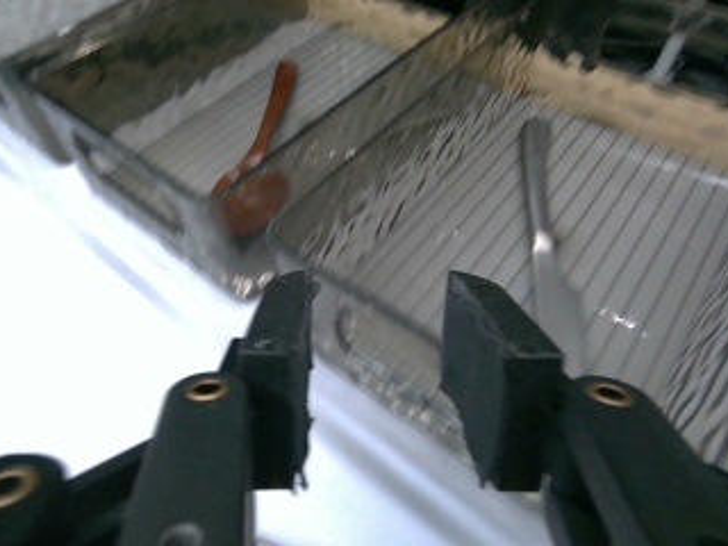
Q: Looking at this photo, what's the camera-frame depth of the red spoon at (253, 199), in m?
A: 0.21 meters
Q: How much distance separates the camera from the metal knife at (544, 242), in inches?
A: 11 inches
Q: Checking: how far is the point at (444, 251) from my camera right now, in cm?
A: 27 centimeters
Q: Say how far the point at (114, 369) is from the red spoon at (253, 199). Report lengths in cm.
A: 11 centimeters
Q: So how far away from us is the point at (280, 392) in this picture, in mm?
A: 71 millimeters
